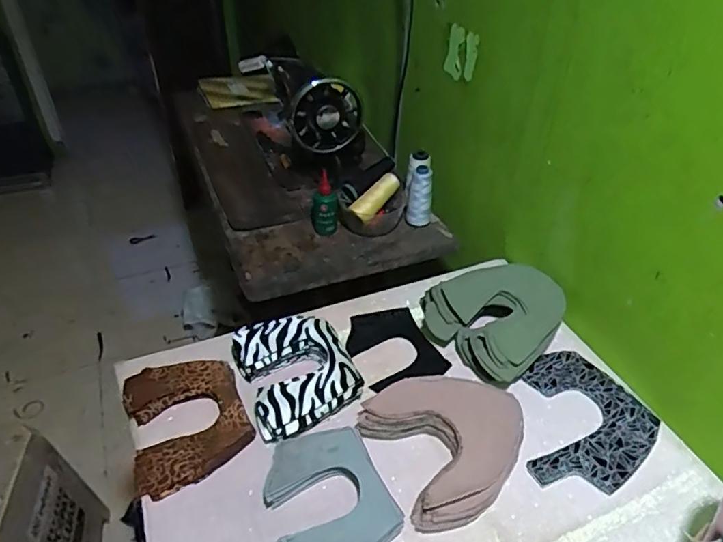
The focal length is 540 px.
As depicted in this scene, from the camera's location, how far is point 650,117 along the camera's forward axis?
1.893ft

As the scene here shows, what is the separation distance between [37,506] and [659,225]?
3.656ft

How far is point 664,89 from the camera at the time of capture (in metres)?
0.552

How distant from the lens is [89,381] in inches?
63.16

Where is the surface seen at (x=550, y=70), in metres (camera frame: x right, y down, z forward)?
(0.252, -0.267, 0.704)

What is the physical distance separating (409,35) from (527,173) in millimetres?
371

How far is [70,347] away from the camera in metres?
1.719

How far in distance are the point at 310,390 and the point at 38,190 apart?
7.276 ft

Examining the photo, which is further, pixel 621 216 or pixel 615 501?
pixel 621 216

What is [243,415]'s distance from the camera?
656 mm

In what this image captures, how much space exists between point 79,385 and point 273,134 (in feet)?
3.119

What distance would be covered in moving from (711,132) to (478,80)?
43.6 centimetres

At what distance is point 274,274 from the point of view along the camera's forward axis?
906mm

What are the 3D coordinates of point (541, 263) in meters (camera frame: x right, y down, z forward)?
(0.279, -0.012, 0.818)

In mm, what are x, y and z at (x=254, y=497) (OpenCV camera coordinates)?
(-115, 245, 589)

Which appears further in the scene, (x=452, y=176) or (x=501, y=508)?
(x=452, y=176)

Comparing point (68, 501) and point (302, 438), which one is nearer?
point (302, 438)

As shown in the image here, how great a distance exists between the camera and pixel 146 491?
1.947 feet

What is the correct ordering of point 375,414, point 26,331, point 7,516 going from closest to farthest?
point 375,414 → point 7,516 → point 26,331

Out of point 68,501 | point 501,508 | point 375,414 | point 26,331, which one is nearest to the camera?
point 501,508

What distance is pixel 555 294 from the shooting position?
0.733 m

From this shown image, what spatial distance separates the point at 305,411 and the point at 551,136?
484 millimetres

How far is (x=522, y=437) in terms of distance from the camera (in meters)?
0.614
